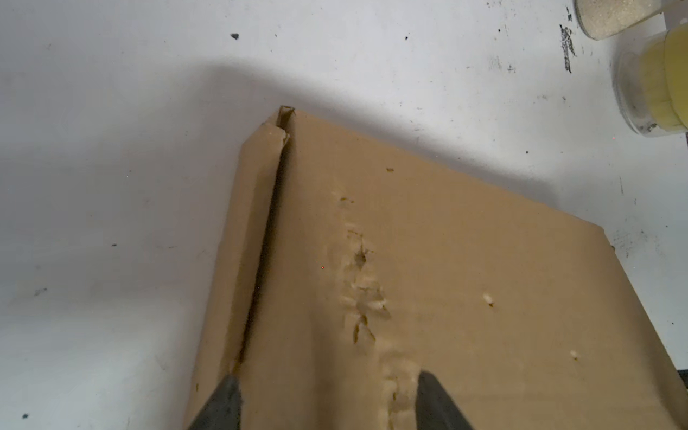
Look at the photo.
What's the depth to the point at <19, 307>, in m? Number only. 0.142
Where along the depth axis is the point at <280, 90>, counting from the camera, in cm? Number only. 20.4
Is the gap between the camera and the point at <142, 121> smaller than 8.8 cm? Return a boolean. false
